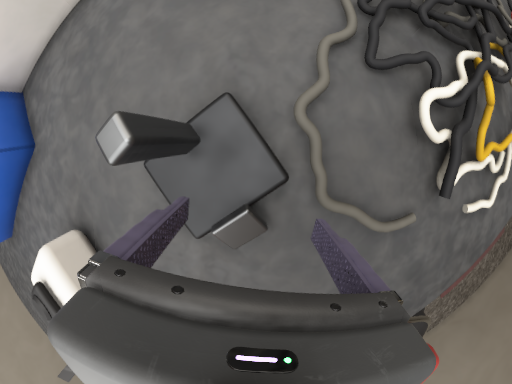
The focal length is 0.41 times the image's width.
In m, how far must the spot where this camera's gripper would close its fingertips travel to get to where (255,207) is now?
0.078

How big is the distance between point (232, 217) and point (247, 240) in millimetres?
45

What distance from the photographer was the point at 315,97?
0.765 feet

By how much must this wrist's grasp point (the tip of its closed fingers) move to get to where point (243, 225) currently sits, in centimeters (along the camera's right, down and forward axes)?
(-1.2, 1.4, 5.3)

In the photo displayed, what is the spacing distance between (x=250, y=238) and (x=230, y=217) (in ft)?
0.146

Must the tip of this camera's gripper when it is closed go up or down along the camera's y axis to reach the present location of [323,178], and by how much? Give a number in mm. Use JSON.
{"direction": "up", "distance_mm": 44}

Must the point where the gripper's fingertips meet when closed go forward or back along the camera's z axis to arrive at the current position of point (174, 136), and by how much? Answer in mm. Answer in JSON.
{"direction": "back", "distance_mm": 25}

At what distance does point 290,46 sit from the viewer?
0.230 meters

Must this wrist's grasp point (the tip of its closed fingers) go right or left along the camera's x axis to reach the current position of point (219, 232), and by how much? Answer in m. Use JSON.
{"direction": "left", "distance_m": 0.042}

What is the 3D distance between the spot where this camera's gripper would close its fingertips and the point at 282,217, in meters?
0.088

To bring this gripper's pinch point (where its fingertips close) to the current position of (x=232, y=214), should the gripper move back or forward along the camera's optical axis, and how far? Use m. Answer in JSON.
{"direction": "forward", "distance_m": 0.051}

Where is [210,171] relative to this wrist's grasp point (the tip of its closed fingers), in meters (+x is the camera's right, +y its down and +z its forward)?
(-0.053, -0.054, 0.053)

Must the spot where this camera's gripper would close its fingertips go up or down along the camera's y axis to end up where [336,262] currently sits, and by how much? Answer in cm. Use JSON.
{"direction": "down", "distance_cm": 2.6}

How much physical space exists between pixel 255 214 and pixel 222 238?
0.054 m

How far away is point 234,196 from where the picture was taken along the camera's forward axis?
264mm

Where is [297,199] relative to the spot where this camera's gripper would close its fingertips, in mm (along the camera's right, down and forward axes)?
(60, -18, 70)

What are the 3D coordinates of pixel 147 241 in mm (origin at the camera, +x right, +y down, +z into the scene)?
(-65, 30, 111)

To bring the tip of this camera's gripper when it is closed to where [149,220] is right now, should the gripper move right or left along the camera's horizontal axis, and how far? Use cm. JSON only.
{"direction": "left", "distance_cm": 7.1}

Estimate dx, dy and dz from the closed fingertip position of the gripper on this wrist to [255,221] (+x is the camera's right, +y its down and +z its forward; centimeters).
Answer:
(0.3, 0.9, 5.3)

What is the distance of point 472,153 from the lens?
229mm
